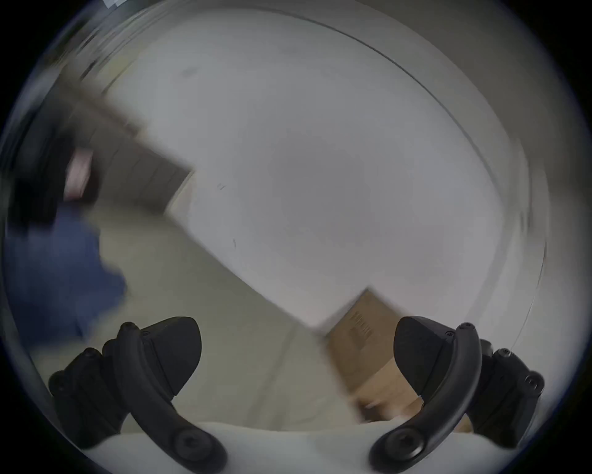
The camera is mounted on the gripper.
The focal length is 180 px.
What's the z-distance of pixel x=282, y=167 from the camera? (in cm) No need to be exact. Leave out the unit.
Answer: 111
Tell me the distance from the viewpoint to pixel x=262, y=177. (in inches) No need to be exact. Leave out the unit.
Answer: 44
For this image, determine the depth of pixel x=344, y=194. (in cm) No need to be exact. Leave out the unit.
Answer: 113
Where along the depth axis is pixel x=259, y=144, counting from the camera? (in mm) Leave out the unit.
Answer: 1099
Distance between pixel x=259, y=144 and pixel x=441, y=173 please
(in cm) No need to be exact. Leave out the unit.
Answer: 154
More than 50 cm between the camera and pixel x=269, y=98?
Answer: Yep
